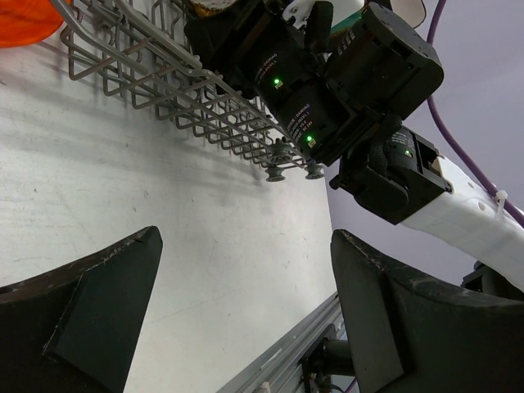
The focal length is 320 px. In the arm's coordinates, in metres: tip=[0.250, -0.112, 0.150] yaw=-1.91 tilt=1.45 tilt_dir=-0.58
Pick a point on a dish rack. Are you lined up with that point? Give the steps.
Dish rack: at (160, 71)
Going straight down, the gripper lands at: (58, 264)
Error right in the picture ≈ -0.007 m, after correcting for the viewing angle (in raw pixels, the point is right of the landing spot)
Error up in the picture ≈ 0.127 m
Picture right, in the arm's axes = (cos(yaw), sin(yaw)) = (cos(-1.91), sin(-1.91)) = (-0.333, -0.943)
Picture up, in the arm's axes = (-sin(yaw), cos(yaw)) = (0.943, -0.333)
Move = error right × picture right + error up × picture up = -0.007 × (-0.333, -0.943) + 0.127 × (0.943, -0.333) = (0.122, -0.036) m
Goal = tip + move = (0.250, -0.112) + (0.122, -0.036) = (0.372, -0.148) m
Distance to move = √(0.122² + (-0.036)²) = 0.127 m
Lined up (within 0.02 m)? 0.127 ≥ 0.02, so no
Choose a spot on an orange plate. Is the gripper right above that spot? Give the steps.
Orange plate: at (28, 20)
Going straight down, the gripper lands at: (58, 264)
Error right in the picture ≈ -0.071 m
Error up in the picture ≈ 0.132 m
Picture right, in the arm's axes = (cos(yaw), sin(yaw)) = (cos(-1.91), sin(-1.91)) = (-0.333, -0.943)
Picture up, in the arm's axes = (-sin(yaw), cos(yaw)) = (0.943, -0.333)
Move = error right × picture right + error up × picture up = -0.071 × (-0.333, -0.943) + 0.132 × (0.943, -0.333) = (0.148, 0.023) m
Goal = tip + move = (0.250, -0.112) + (0.148, 0.023) = (0.398, -0.089) m
Distance to move = √(0.148² + 0.023²) = 0.150 m
Lined up (within 0.02 m)? 0.150 ≥ 0.02, so no
